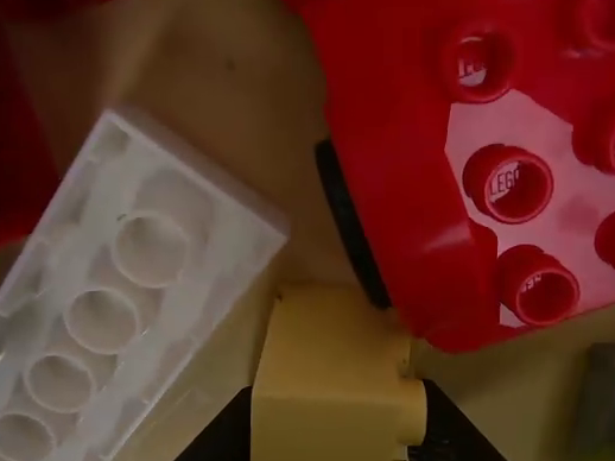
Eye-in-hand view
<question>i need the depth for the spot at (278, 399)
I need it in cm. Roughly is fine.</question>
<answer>Its depth is about 7cm.</answer>
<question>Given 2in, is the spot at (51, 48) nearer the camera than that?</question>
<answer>No</answer>
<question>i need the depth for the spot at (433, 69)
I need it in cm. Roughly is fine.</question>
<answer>It's about 6cm away.</answer>
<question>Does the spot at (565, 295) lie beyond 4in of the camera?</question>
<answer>No</answer>
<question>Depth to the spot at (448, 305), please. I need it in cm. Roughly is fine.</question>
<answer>That's 6cm.</answer>
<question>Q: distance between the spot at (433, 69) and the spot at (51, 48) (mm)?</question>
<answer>Estimated: 62mm.</answer>
